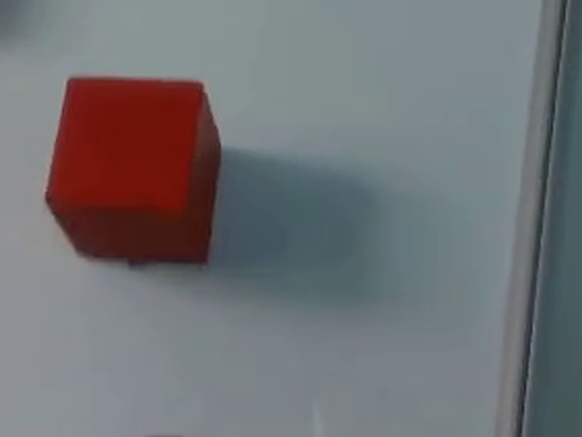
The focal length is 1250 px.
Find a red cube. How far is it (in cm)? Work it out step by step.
Pixel: (135, 170)
Edge pixels: (129, 260), (137, 79)
Span in pixels = sqrt((137 - 129)^2 + (260 - 79)^2) = 181 px
Physical span: about 6.8 cm
Depth = focal length * physical span / span in pixels = 1250 * 6.8 / 181 = 47.0 cm
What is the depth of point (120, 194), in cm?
42.4
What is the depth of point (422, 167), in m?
0.474
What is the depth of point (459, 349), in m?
0.439
